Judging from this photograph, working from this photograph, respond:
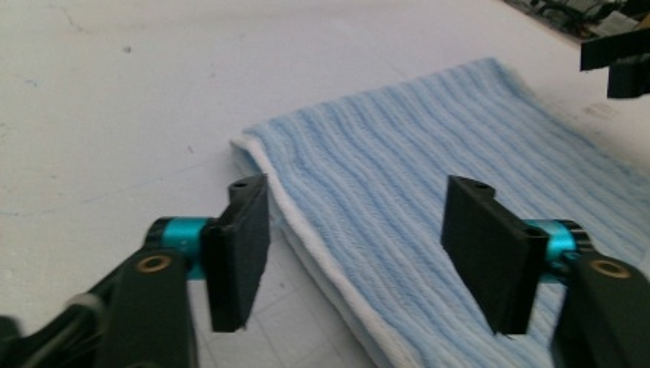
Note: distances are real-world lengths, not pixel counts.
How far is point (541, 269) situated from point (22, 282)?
163 millimetres

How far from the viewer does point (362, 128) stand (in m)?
0.217

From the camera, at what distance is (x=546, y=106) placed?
28.9 cm

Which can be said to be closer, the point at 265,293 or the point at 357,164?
the point at 265,293

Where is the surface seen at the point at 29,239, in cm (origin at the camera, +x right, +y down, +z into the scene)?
(-11.4, 2.2, 12.8)

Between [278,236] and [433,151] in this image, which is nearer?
[278,236]

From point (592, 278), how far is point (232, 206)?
7.5cm

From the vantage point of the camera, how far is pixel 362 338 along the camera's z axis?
0.133 m

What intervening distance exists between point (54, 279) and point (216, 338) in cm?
6.4

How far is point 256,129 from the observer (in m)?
0.181

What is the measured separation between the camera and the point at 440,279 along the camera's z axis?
15.8 centimetres

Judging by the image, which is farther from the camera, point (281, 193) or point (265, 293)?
point (281, 193)

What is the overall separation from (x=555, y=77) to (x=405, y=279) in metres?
0.342

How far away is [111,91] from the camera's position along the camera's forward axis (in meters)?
0.190

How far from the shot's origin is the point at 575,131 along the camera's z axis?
0.894 ft

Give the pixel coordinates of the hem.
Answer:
(307, 230)

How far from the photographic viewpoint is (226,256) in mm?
71

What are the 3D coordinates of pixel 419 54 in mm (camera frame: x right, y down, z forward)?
(91, -123, 316)
